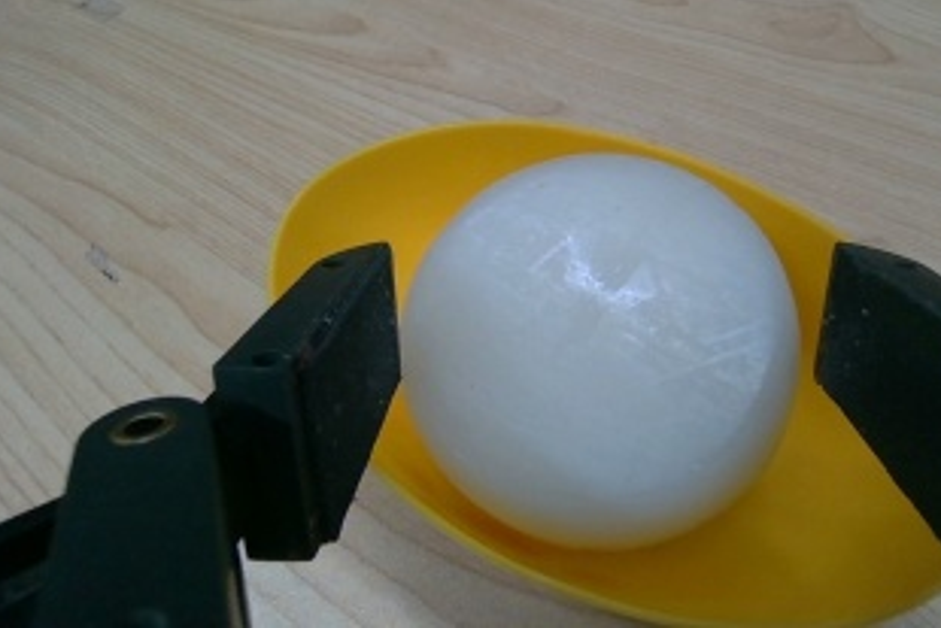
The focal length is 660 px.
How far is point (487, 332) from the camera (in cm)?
10.3
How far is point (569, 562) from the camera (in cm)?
10.5
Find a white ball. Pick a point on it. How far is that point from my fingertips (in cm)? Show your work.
Where the fingertips would meet: at (606, 302), depth: about 11.2 cm
White ball: at (669, 341), depth: about 9.7 cm
Forward = object depth - fingertip depth = 9.7 - 11.2 = -1.5 cm
Right of the fingertips: about 0.8 cm
Down from the fingertips: about 0.5 cm
Total distance = sqrt(forward^2 + right^2 + down^2) = sqrt((-1.5)^2 + 0.8^2 + 0.5^2) = 1.8 cm
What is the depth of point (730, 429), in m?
0.096
